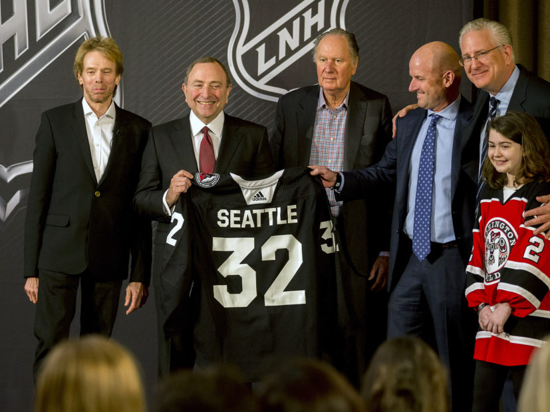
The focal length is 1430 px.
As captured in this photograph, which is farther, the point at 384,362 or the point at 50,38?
the point at 50,38

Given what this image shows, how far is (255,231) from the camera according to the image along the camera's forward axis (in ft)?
21.2

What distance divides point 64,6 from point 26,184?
1.09 meters

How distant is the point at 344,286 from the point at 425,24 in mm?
2223

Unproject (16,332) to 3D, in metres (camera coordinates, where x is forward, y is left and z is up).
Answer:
(8.64, 1.56, -0.76)

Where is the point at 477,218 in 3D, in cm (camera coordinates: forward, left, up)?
(590, -84, -5)

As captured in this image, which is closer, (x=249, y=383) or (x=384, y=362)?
(x=384, y=362)

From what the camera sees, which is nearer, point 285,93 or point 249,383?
point 249,383

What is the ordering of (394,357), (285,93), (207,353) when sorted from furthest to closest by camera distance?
(285,93)
(207,353)
(394,357)

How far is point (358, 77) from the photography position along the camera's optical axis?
831 centimetres

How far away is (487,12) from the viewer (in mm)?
8100

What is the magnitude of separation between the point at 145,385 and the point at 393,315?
2.48 metres

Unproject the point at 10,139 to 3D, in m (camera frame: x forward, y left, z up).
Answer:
(8.58, 1.58, 0.40)

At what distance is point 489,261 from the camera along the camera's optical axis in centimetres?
569

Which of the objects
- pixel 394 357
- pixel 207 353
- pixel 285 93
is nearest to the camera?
pixel 394 357

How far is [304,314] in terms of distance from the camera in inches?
251

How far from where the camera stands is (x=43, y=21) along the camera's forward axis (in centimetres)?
855

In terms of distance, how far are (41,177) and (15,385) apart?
220 cm

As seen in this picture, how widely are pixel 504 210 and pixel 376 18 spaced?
2834mm

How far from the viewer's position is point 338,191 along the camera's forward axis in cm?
672

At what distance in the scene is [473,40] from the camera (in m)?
6.35

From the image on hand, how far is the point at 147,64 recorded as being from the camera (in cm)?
845

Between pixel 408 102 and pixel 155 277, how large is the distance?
2.17m
